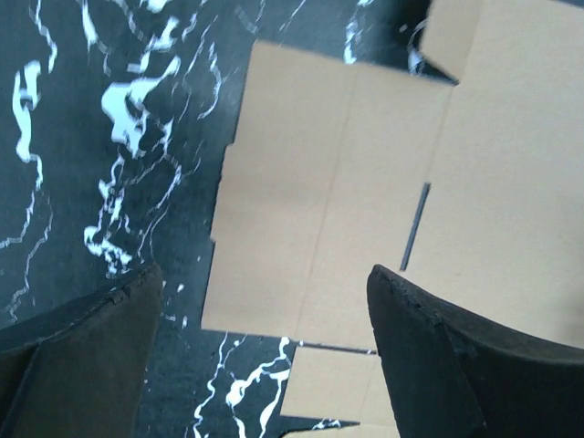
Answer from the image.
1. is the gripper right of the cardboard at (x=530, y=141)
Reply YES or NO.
NO
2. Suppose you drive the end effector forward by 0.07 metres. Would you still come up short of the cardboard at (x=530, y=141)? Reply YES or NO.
YES
